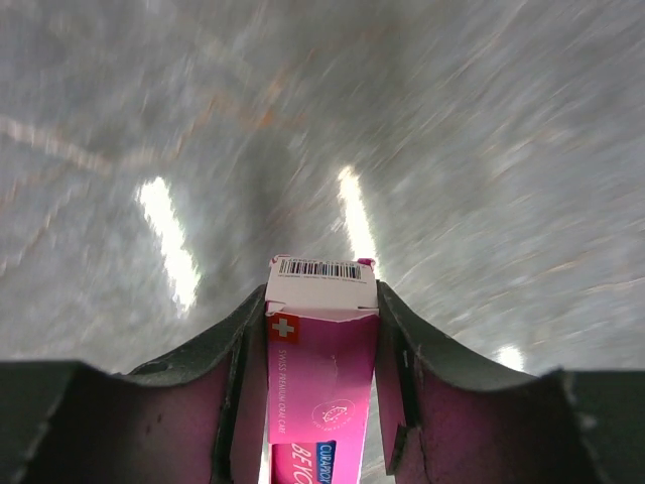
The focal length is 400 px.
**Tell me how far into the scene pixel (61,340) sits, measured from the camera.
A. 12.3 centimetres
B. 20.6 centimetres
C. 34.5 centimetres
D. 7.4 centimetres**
B. 20.6 centimetres

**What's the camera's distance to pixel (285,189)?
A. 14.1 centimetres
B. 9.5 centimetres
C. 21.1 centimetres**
C. 21.1 centimetres

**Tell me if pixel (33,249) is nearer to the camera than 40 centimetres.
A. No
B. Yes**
B. Yes

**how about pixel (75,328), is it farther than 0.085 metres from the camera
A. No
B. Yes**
B. Yes

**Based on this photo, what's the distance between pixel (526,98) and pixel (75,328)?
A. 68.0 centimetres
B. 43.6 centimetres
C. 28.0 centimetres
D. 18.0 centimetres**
C. 28.0 centimetres

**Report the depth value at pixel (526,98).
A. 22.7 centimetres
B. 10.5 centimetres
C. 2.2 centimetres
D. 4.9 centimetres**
A. 22.7 centimetres

